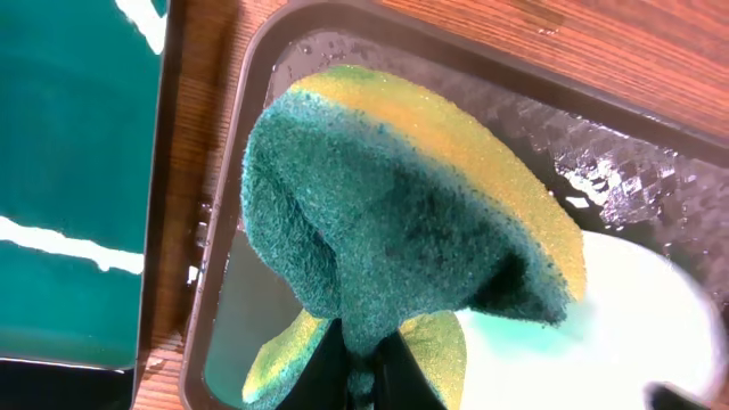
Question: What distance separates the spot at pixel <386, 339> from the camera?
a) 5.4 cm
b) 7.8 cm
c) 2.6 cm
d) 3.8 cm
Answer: b

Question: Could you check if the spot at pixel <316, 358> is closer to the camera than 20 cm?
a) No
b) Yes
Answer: b

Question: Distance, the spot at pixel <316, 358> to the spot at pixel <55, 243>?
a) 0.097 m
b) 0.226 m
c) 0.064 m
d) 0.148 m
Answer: b

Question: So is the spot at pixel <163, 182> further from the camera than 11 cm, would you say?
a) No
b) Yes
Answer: b

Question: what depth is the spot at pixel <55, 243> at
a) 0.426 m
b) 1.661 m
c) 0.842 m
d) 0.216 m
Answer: d

